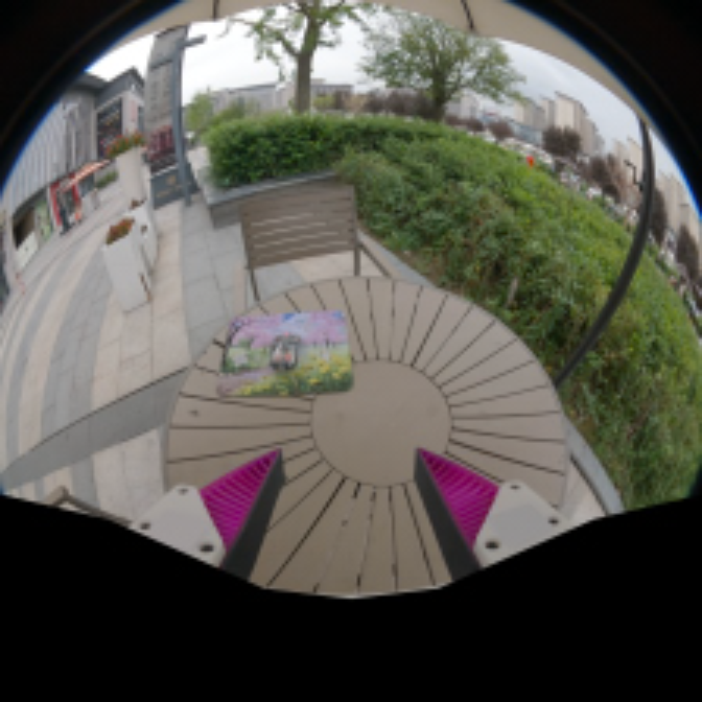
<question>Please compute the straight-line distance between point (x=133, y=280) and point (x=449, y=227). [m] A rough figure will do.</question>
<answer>2.63 m.</answer>
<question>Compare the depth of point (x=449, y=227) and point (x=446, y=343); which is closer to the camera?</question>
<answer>Point (x=446, y=343).</answer>
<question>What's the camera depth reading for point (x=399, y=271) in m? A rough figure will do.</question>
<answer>2.08 m.</answer>
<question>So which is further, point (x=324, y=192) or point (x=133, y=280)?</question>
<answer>Point (x=133, y=280).</answer>
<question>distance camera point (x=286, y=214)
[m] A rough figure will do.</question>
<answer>1.01 m.</answer>
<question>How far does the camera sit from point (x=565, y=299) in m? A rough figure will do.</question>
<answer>1.18 m.</answer>
